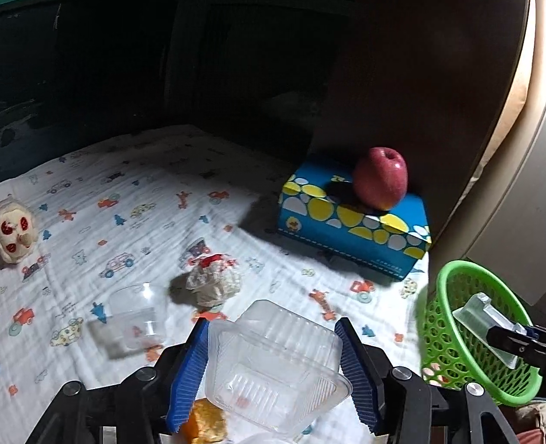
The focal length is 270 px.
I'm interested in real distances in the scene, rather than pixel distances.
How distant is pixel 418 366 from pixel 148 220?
1.411 feet

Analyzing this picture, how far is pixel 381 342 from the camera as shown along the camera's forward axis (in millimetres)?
278

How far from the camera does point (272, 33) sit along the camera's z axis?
0.546m

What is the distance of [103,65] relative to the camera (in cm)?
44.9

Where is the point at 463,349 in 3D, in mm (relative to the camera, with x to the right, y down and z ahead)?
(220, 136, 221)

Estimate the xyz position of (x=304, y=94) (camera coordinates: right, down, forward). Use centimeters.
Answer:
(7.6, -30.9, 58.9)

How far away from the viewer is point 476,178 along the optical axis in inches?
24.39

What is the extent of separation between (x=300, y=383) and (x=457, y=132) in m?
0.467

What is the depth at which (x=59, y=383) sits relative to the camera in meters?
0.162

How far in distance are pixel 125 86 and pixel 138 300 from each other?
1.924ft

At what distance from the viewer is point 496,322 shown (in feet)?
0.538

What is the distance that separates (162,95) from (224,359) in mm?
771

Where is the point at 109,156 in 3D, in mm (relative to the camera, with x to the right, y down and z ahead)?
(-367, -161, 512)

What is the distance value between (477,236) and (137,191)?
2.845 feet

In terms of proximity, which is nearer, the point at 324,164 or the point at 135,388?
the point at 135,388

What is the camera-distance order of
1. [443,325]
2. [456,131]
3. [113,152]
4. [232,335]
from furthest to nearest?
[113,152], [456,131], [443,325], [232,335]

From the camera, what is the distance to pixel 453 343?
0.771 feet

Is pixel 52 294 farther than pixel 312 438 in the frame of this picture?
Yes

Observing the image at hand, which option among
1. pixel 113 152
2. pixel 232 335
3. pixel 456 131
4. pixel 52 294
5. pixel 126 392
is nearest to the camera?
pixel 126 392

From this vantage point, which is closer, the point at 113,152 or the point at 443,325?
the point at 443,325

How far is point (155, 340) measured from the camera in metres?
0.226

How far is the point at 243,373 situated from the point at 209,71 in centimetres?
77.7

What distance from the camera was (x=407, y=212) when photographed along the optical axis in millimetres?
373
